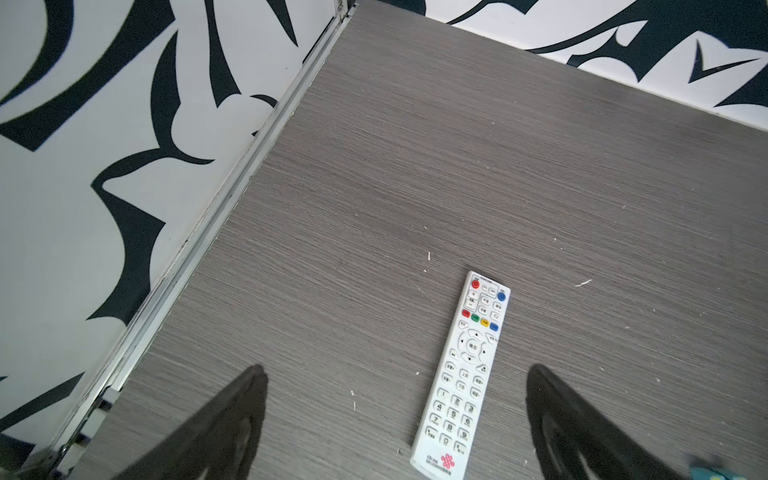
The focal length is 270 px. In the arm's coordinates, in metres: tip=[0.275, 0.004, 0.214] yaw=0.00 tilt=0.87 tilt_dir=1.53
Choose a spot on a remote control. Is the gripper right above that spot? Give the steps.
Remote control: pixel (452, 411)
Going straight down, the gripper lands at: (381, 362)
Gap right in the image ≈ 0.066 m
Gap up in the image ≈ -0.039 m
Image right, in the arm's axes = (cos(yaw), sin(yaw)) = (cos(0.00), sin(0.00)) = (1.000, 0.000)
Image up, in the arm's axes = (-sin(yaw), cos(yaw)) = (0.000, 1.000)
Move = gap right × image right + gap up × image up = 0.066 × (1.000, 0.000) + (-0.039) × (0.000, 1.000) = (0.066, -0.039) m
New position = tip + move = (0.275, 0.004) + (0.066, -0.039) = (0.341, -0.035) m
Distance to move = √(0.066² + (-0.039)²) = 0.077 m
Lined up (within 0.02 m)? 0.077 ≥ 0.02, so no
